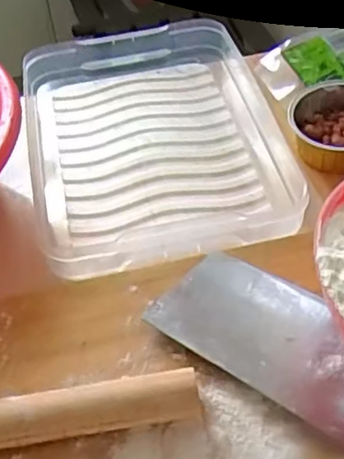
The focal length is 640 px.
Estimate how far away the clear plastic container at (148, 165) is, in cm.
54.8
